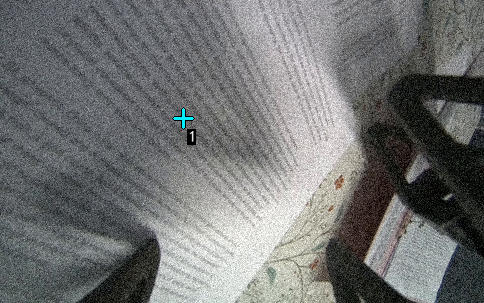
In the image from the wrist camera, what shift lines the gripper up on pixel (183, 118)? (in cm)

Left by 2.9 centimetres and up by 6.3 centimetres.

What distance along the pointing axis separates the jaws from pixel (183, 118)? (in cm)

2.4 centimetres.

